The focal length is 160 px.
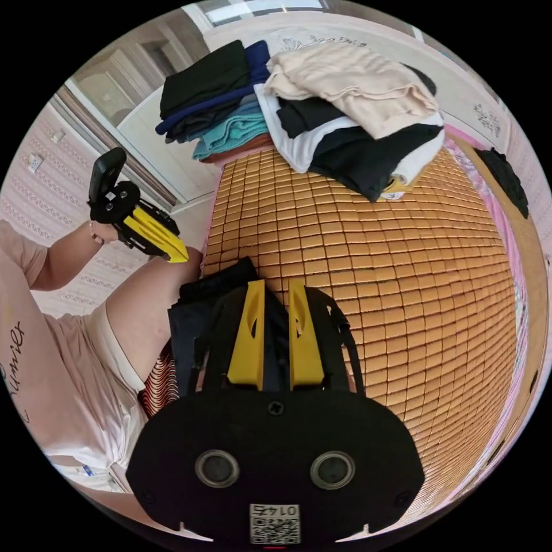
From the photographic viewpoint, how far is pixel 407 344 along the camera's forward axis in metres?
0.196

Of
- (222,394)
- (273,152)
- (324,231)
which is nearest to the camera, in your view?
(222,394)

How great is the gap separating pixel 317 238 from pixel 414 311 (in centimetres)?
21.4

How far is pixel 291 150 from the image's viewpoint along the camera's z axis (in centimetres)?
25.7

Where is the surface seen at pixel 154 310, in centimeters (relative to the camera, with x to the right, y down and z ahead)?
(-26.7, 6.5, 29.6)

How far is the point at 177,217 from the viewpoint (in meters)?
1.369

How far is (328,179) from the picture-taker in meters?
0.312

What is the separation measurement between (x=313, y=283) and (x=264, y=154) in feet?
1.355

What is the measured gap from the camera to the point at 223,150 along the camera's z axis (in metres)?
0.329

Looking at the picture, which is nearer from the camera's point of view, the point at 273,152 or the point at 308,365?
the point at 308,365

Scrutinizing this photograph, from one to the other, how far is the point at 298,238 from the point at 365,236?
12.6cm

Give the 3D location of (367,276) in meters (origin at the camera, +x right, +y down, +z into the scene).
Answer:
(0.154, -0.006, 0.241)

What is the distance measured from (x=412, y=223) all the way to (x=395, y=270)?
121mm

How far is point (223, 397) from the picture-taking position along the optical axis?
0.152ft

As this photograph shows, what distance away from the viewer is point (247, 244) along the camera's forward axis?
31.1 cm

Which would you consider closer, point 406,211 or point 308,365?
point 308,365

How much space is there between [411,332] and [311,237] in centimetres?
24.1

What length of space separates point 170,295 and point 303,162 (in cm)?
39.6

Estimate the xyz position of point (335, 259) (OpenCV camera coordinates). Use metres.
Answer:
(0.103, -0.037, 0.262)

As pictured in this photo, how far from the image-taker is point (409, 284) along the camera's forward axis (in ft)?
0.717

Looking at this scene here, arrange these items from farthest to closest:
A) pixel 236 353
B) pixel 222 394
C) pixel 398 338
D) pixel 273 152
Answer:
pixel 273 152
pixel 398 338
pixel 236 353
pixel 222 394

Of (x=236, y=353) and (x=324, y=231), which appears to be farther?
(x=324, y=231)

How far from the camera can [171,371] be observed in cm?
34.6
